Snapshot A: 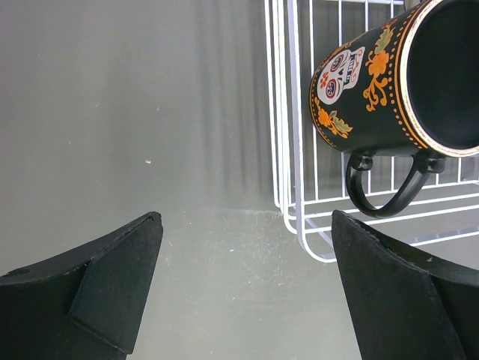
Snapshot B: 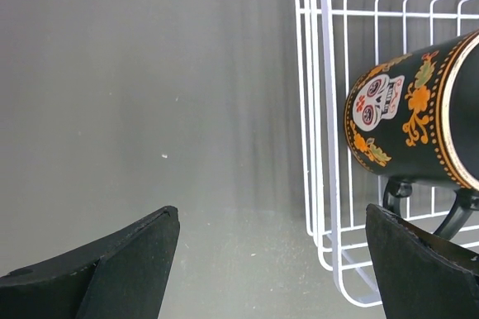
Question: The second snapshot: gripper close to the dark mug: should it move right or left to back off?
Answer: left

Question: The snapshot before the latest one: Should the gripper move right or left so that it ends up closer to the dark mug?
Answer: right

